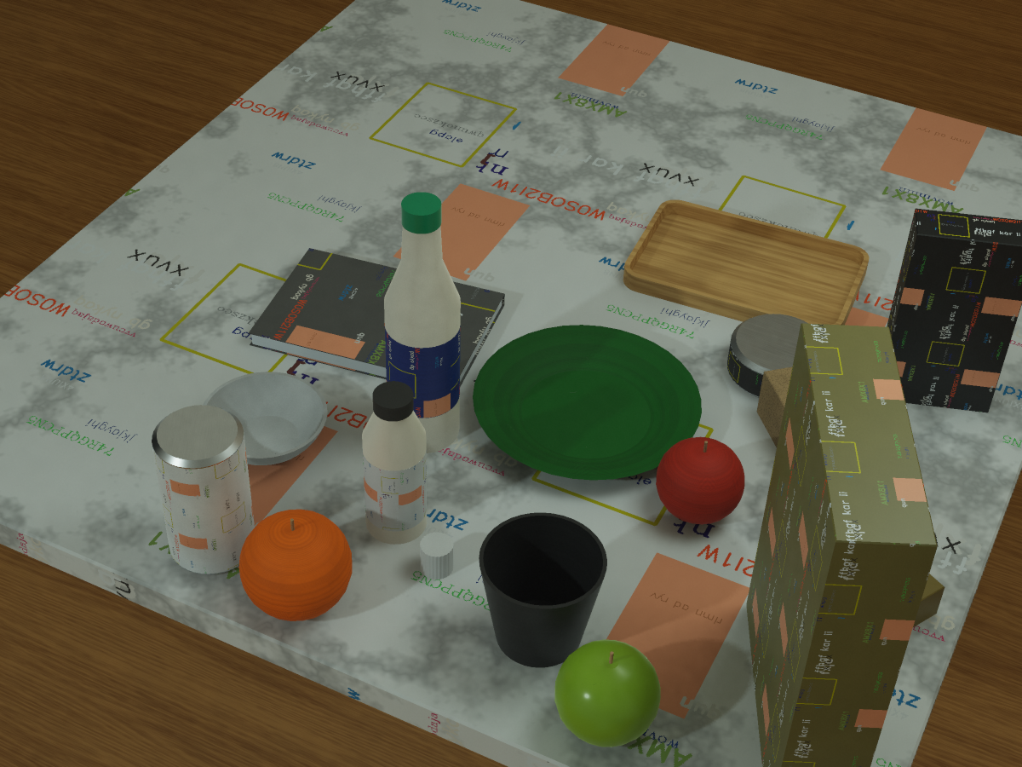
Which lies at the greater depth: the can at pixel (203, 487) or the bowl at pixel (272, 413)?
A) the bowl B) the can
A) the bowl
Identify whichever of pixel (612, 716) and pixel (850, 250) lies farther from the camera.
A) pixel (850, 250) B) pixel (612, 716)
A) pixel (850, 250)
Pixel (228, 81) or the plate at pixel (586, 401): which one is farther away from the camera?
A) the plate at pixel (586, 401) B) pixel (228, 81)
B) pixel (228, 81)
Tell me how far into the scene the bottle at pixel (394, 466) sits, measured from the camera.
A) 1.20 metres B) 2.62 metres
A) 1.20 metres
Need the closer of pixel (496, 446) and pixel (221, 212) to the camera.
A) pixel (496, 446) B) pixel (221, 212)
A) pixel (496, 446)
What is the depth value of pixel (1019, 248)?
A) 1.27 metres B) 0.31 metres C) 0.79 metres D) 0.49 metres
A) 1.27 metres
